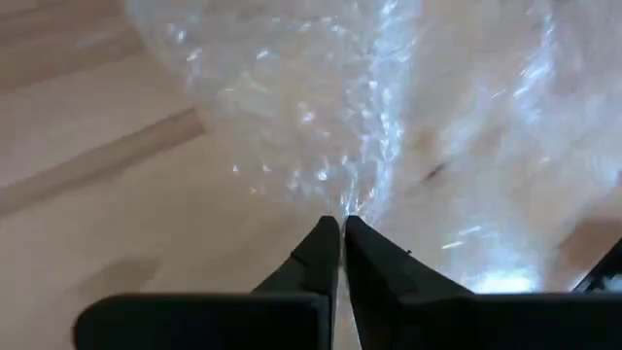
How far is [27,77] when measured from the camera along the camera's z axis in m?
0.118

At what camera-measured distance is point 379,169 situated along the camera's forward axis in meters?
0.172

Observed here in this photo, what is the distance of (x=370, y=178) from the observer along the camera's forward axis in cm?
17.0

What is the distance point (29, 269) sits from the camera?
118 mm

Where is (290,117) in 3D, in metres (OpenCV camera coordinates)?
(-0.012, -0.030, 0.154)

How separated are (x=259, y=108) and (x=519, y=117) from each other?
17.4cm

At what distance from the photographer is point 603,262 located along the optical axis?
238 millimetres

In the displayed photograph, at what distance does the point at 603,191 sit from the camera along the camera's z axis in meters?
0.239

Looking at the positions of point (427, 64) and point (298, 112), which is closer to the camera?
point (298, 112)

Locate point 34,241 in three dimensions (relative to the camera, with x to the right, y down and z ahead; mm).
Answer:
(-107, 24, 119)

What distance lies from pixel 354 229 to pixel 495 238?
0.503 ft

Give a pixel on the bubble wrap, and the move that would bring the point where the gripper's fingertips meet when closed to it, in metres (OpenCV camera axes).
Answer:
(389, 108), offset (0.032, -0.057, 0.064)

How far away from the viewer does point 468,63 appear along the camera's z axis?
0.194m

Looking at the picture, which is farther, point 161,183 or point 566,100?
point 566,100

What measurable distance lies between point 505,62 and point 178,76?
200 millimetres

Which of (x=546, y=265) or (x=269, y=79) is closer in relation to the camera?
(x=269, y=79)

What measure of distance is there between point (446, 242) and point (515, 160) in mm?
77

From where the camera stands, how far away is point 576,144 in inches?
9.00
